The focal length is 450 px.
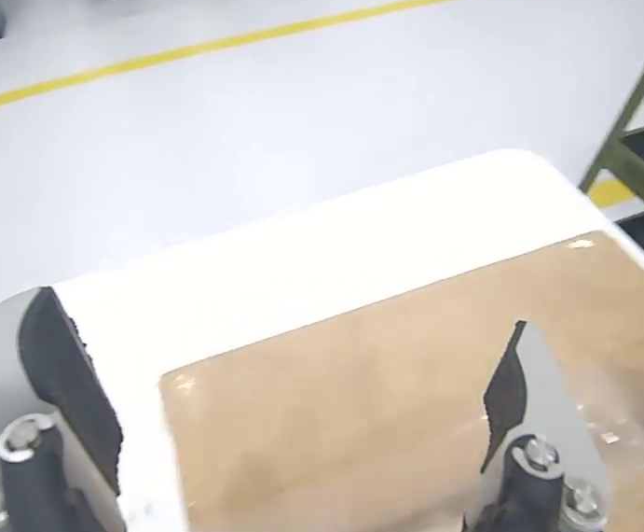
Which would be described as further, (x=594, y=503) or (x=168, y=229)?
(x=168, y=229)

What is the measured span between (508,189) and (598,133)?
1426 millimetres

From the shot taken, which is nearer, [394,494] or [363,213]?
[394,494]

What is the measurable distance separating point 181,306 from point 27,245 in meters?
1.157

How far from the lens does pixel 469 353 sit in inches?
9.98

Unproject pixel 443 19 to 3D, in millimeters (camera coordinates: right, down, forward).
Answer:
(587, -1197, 2272)

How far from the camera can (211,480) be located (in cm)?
21.1

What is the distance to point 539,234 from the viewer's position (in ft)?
1.750

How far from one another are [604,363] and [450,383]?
8.9 cm

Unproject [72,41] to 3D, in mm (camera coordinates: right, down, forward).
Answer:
(-1221, -1102, 2145)

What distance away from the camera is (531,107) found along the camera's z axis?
1808mm

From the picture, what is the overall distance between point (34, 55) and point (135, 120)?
848 mm

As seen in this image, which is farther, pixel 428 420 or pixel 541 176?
pixel 541 176

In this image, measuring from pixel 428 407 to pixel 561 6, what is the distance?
282.8cm

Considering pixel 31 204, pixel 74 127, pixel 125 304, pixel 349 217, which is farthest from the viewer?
pixel 74 127

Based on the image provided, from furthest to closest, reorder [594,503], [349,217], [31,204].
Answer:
1. [31,204]
2. [349,217]
3. [594,503]

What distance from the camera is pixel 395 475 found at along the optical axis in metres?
0.210

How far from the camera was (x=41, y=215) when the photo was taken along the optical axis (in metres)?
1.412

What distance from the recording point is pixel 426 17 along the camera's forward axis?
7.494 feet

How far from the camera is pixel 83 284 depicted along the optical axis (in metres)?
0.487

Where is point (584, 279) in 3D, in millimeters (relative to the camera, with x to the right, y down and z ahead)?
(165, 9, 287)

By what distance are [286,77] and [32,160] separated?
106.1 centimetres

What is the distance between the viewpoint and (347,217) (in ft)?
1.799
